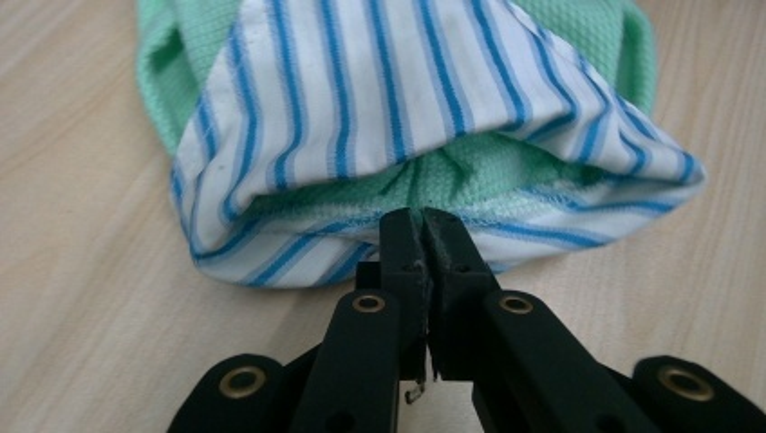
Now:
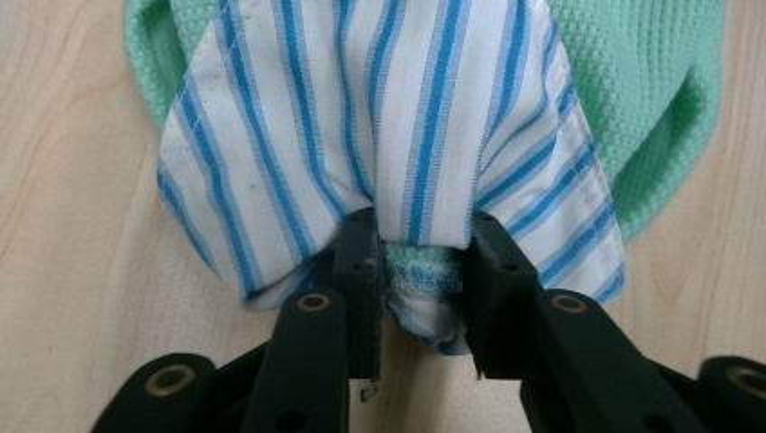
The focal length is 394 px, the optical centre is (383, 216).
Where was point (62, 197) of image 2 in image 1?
[133, 103]
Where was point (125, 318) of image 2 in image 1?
[140, 207]
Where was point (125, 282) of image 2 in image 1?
[153, 179]
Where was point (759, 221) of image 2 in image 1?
[735, 291]
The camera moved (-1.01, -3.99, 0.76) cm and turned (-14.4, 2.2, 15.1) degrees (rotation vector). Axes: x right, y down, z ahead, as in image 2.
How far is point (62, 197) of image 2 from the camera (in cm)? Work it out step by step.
Same point in image 1: (133, 103)
Lens distortion: small
Corrected for the turn = (133, 103) rotated by (14.4, -2.2, -15.1) degrees = (50, 65)
Parallax in y = 65 - 197 = -132 px
Pixels from centre = 65 - 216 = -151 px
Depth = (focal length · move down - pixels from centre · move ahead) / parallax = (394 · (-3.99) - (-151) · 0.76) / (-132) = (-1572.06 - (-114.76)) / (-132) = -1457.3 / (-132) = 11.0 cm
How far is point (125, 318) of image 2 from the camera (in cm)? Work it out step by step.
Same point in image 1: (140, 207)
Lens distortion: small
Corrected for the turn = (140, 207) rotated by (14.4, -2.2, -15.1) degrees = (107, 175)
Parallax in y = 175 - 318 = -143 px
Pixels from centre = 175 - 216 = -41 px
Depth = (focal length · move down - pixels from centre · move ahead) / parallax = (394 · (-3.99) - (-41) · 0.76) / (-143) = (-1572.06 - (-31.16)) / (-143) = -1540.9 / (-143) = 10.8 cm
